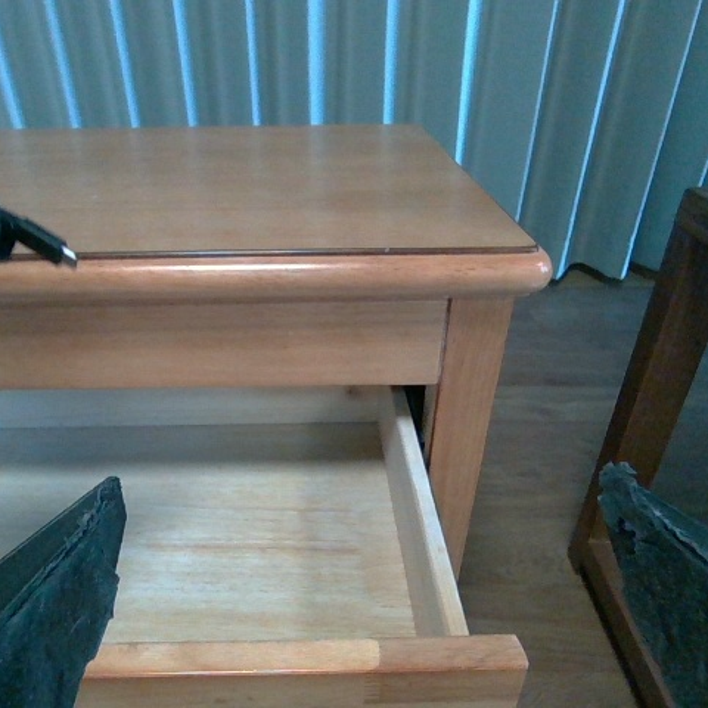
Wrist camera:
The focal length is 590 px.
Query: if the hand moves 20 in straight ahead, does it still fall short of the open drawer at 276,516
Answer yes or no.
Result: No
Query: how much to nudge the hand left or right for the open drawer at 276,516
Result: Left: 1.2 in
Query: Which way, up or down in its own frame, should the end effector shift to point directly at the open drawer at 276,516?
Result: Down
